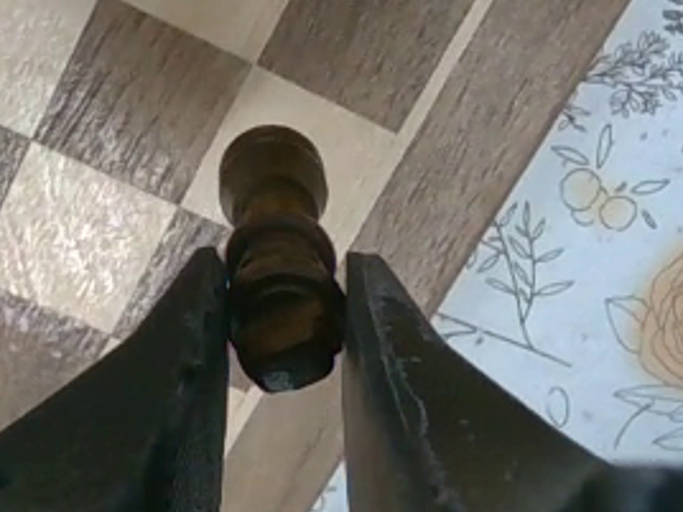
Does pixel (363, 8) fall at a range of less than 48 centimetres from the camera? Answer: Yes.
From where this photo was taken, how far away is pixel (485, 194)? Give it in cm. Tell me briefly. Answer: The distance from the camera to pixel (485, 194) is 21.2 centimetres.
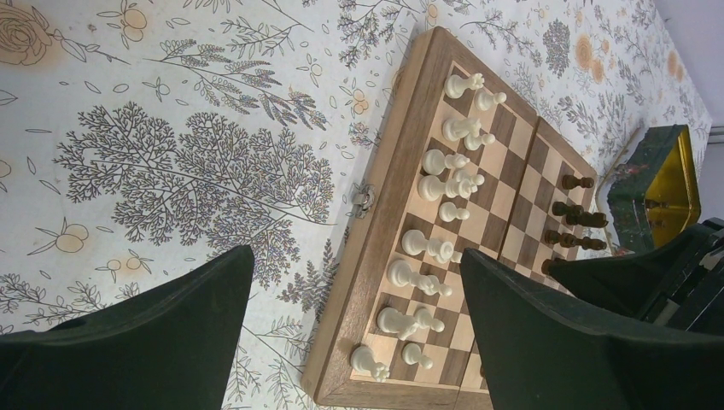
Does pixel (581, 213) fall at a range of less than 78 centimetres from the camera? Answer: Yes.
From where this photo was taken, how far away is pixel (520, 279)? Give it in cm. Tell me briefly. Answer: The distance from the camera to pixel (520, 279) is 10.5 centimetres.
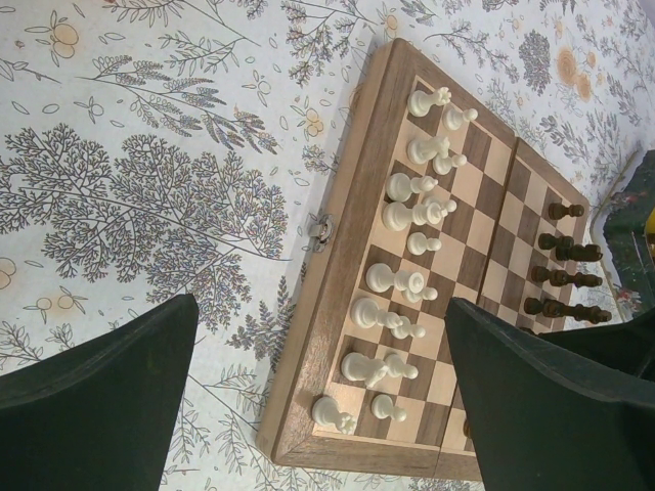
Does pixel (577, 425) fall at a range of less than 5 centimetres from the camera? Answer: No.
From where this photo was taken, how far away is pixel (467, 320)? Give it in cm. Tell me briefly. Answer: The distance from the camera to pixel (467, 320) is 12.7 centimetres.
